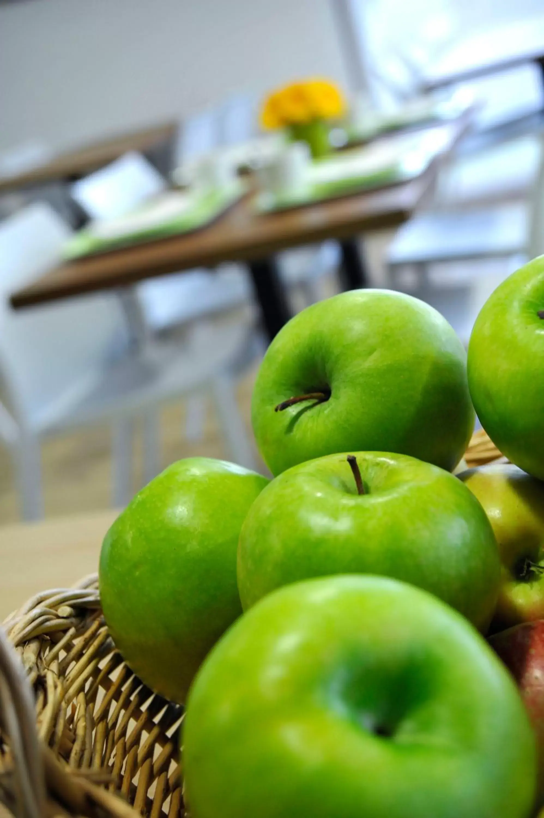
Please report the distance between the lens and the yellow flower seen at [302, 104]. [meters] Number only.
3.002
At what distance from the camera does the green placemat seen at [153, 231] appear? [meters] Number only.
2.678
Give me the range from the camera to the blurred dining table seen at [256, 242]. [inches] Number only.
96.6
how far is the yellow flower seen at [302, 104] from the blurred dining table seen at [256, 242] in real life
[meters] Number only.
0.683
